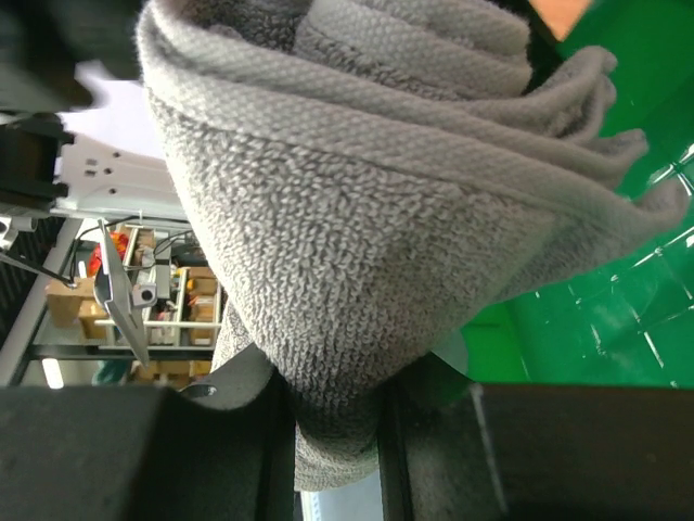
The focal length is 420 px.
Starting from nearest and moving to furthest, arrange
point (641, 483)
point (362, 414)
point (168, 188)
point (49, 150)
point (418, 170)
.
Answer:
point (641, 483) < point (418, 170) < point (362, 414) < point (49, 150) < point (168, 188)

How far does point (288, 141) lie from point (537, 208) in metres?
0.042

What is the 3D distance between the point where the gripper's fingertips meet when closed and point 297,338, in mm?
68

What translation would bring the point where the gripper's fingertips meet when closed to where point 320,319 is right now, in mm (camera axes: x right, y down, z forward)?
(-3, -9, -71)

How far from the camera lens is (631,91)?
19.2 centimetres

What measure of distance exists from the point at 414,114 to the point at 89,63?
0.154 m

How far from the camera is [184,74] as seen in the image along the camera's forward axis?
0.209ft

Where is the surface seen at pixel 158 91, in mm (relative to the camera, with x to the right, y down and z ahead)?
(-28, -26, 64)

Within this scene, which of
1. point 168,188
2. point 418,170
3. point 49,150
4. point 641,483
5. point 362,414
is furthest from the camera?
point 168,188

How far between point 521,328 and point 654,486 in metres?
0.267

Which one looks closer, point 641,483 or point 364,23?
point 641,483

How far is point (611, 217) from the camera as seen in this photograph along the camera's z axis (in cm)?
7.6

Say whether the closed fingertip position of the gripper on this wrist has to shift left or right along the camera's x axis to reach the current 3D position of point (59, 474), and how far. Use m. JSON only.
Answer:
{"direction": "left", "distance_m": 0.019}

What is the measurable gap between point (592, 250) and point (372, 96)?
0.174 feet

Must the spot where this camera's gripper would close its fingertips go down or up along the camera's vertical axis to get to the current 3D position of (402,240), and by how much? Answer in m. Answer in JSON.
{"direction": "up", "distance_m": 0.023}

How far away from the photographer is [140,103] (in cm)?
63.7

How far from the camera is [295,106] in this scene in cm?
6.2

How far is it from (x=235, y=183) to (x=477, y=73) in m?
0.045

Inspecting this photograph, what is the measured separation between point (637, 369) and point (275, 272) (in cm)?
20.5

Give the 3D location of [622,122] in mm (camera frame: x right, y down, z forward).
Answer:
(139, -68, 206)

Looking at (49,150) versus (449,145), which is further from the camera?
(49,150)

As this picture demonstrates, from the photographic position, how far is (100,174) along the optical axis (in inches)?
15.12

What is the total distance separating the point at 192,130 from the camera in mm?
64

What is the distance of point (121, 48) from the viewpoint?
0.150 m

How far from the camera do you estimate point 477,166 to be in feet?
0.213

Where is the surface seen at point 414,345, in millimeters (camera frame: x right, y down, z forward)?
(15, 18, 87)

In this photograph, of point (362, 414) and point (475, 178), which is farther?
point (362, 414)
